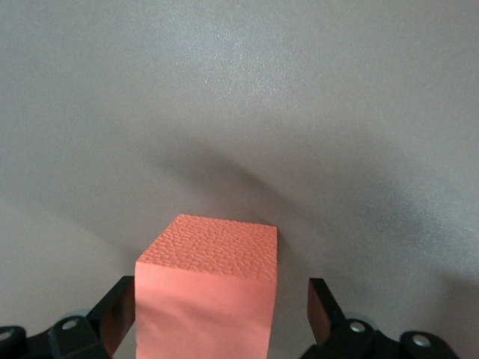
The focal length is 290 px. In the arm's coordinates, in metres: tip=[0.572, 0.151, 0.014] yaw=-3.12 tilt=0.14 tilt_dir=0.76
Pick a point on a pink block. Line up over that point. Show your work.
Pink block: at (205, 277)
Going straight down, the gripper lands at: (223, 292)
Gap right in the picture ≈ -0.001 m
Gap up in the picture ≈ 0.029 m
Picture right, in the arm's axes = (cos(yaw), sin(yaw)) = (cos(-3.12), sin(-3.12)) = (-1.000, -0.022)
Picture up, in the arm's axes = (-sin(yaw), cos(yaw)) = (0.022, -1.000)
Move = gap right × picture right + gap up × picture up = -0.001 × (-1.000, -0.022) + 0.029 × (0.022, -1.000) = (0.002, -0.029) m
Goal = tip + move = (0.572, 0.151) + (0.002, -0.029) = (0.574, 0.122) m
Distance to move = √(0.002² + (-0.029)²) = 0.029 m
Lined up before moving (within 0.02 m)? 0.029 ≥ 0.02, so no
